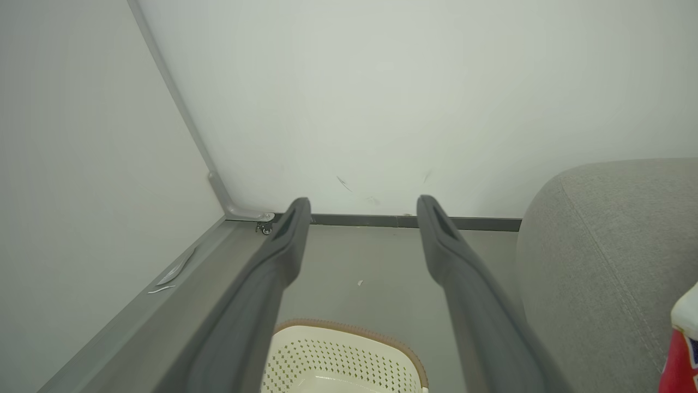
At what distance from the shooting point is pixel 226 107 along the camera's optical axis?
81.4 cm

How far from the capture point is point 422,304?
0.64 metres

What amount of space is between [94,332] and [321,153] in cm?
72.3

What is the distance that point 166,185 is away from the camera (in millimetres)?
800

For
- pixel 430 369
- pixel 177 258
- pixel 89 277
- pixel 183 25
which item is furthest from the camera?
pixel 177 258

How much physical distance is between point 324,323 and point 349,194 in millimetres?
450

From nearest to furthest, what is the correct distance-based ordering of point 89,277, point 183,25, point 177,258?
point 89,277 < point 183,25 < point 177,258

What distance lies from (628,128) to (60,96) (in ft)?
4.04

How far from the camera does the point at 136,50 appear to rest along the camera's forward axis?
718 millimetres

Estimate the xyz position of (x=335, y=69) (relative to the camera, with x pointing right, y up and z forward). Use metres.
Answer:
(-0.032, 0.307, 0.660)

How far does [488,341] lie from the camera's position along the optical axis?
6.3 centimetres

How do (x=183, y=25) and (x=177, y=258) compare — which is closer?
(x=183, y=25)

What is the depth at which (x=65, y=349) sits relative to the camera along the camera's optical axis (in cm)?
56.5

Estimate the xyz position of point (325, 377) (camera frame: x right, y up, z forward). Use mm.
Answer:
(-46, -366, 538)

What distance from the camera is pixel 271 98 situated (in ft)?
2.48

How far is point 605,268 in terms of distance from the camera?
0.28 meters

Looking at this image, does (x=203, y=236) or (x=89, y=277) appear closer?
(x=89, y=277)

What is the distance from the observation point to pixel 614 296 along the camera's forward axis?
25.1 centimetres

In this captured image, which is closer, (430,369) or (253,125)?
(430,369)

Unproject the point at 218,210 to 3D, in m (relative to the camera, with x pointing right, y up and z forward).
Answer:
(-0.472, -0.057, 0.983)

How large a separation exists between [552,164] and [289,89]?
68.1cm

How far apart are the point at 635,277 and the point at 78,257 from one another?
963 millimetres

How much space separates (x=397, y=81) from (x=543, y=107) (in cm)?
32.1
